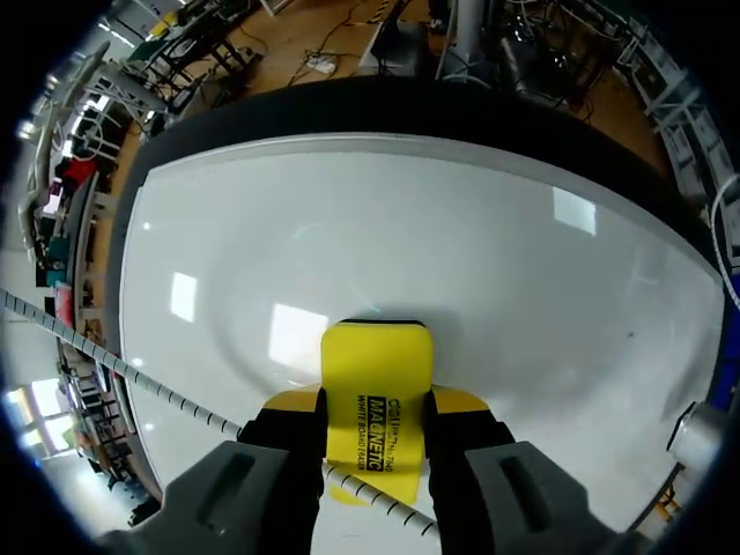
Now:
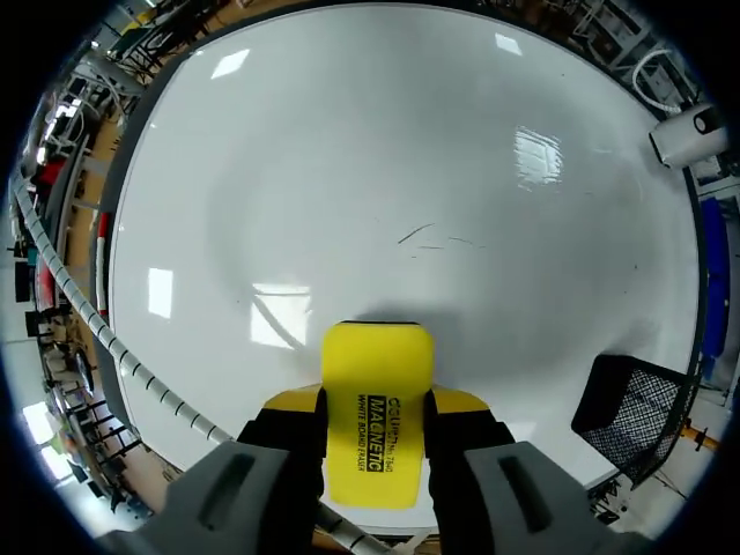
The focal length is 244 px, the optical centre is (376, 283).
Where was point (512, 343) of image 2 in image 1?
out of view
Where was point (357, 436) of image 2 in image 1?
moved
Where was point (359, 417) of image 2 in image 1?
moved
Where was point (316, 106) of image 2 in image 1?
hidden
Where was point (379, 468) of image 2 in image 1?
moved
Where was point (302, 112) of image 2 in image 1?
hidden
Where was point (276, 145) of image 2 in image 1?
hidden
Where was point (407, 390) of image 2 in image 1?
moved
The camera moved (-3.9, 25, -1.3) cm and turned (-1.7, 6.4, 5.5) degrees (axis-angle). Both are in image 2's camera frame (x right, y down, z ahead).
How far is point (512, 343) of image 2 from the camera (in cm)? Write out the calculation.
In image 1: out of view, so can't triangulate
Depth by eye ≈ 13.7 cm
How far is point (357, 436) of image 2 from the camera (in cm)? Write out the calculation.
In image 1: it moved, so can't triangulate
Depth by eye ≈ 9.3 cm
